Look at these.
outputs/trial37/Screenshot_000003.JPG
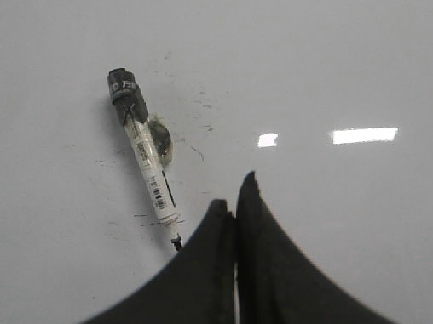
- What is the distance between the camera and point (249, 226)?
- 0.104 m
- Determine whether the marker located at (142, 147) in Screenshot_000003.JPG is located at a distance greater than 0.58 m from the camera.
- no
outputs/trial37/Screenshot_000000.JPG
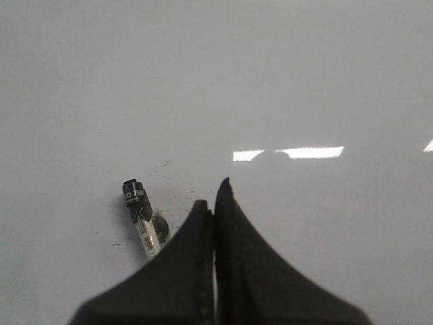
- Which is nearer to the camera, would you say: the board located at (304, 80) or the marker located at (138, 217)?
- the marker
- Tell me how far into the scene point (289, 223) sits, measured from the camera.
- 0.348 m
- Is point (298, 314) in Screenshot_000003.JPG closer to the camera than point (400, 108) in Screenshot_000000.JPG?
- yes
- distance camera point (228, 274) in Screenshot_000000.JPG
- 0.086 m
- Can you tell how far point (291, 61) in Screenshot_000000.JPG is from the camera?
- 0.372 m
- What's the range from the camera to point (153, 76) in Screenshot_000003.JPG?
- 0.328 m
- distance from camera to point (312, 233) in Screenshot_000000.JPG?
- 0.346 m
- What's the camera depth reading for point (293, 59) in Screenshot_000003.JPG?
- 0.326 m
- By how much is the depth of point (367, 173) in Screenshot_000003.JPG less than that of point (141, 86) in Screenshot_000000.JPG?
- 0.050 m
